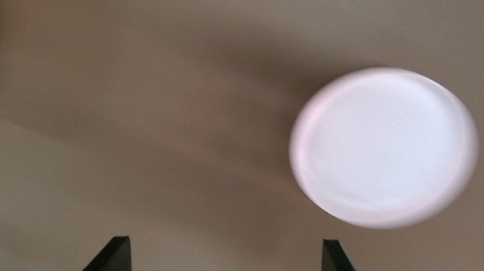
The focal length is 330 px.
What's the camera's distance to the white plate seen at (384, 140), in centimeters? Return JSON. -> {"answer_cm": 36.7}
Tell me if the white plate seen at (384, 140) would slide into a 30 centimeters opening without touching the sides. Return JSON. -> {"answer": true}
